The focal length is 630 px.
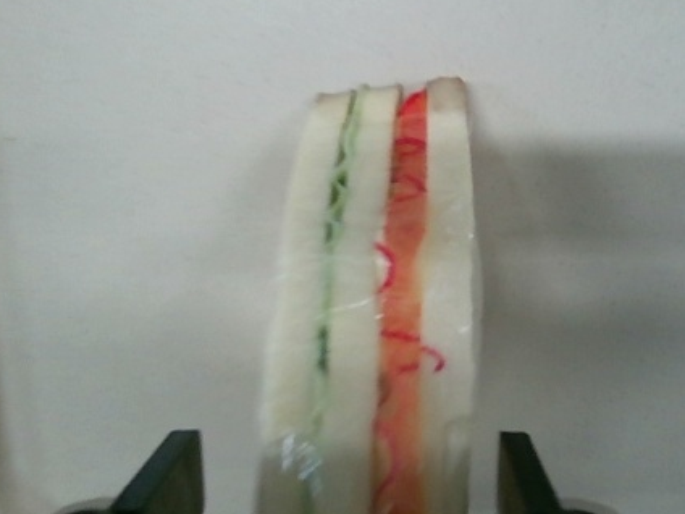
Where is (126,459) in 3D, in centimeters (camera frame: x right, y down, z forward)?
(-8.3, 7.9, 25.2)

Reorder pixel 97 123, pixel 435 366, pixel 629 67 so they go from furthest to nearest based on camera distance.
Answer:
pixel 97 123
pixel 629 67
pixel 435 366

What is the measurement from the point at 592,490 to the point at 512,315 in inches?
3.01

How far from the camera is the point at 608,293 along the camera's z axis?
0.200 metres

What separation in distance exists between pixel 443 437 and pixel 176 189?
126 mm

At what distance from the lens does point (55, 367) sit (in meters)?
0.244

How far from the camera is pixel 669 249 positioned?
19.3 cm

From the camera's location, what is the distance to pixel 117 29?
20.0 centimetres

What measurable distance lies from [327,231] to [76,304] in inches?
4.95

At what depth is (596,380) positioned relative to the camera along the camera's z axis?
0.691ft

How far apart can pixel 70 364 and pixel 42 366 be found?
11 millimetres

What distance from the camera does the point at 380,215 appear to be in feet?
0.491

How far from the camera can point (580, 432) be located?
0.714 ft

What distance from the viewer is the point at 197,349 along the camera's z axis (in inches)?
9.11

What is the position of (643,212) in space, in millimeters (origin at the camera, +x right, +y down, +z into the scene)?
(96, -14, 191)

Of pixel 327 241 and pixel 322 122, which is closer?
pixel 327 241

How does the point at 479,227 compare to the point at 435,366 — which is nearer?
the point at 435,366

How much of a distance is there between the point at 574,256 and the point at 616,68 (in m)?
0.060

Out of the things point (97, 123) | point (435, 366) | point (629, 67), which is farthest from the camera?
point (97, 123)

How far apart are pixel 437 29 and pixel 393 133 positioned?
0.127ft

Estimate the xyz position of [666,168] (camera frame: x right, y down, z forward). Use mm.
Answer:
(100, -27, 185)

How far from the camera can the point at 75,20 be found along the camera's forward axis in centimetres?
20.1

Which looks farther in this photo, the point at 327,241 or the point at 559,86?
the point at 559,86
